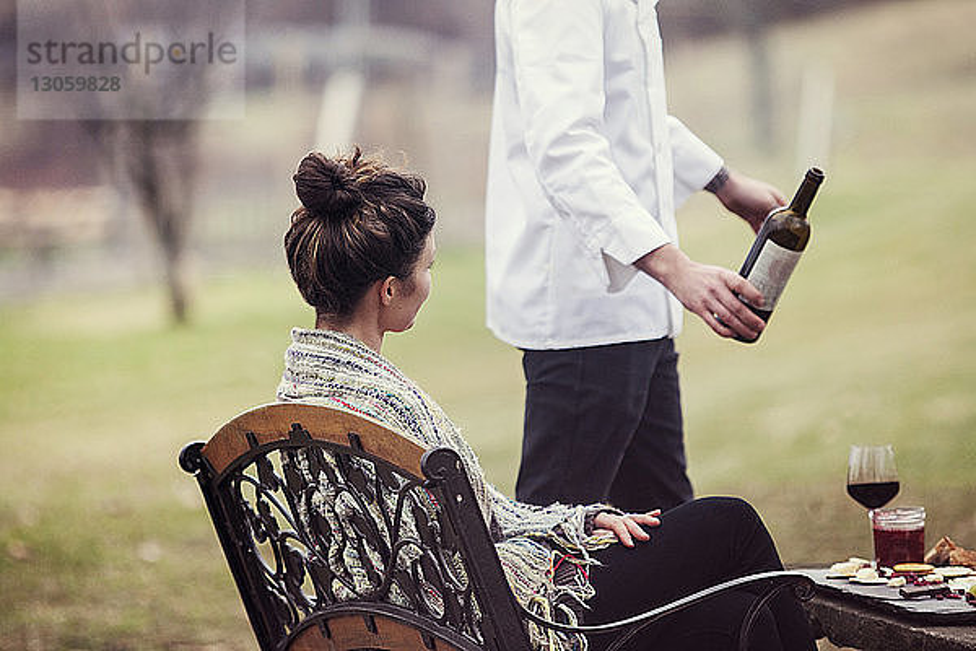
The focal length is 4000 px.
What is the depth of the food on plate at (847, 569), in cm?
623.2
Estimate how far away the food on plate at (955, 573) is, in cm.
612.3
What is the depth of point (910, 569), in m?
6.145
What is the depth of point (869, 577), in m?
6.162
